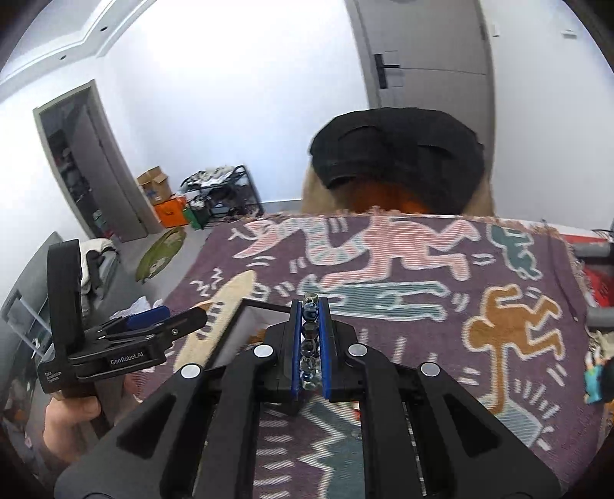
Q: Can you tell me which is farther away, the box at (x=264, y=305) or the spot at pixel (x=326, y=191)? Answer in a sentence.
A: The spot at pixel (x=326, y=191) is further.
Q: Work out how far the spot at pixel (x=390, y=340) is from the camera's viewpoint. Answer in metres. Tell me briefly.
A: Around 0.264 m.
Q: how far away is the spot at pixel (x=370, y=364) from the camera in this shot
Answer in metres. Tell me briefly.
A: Somewhere near 0.072 m.
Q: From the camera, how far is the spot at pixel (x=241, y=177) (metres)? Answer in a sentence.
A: Its depth is about 1.768 m.
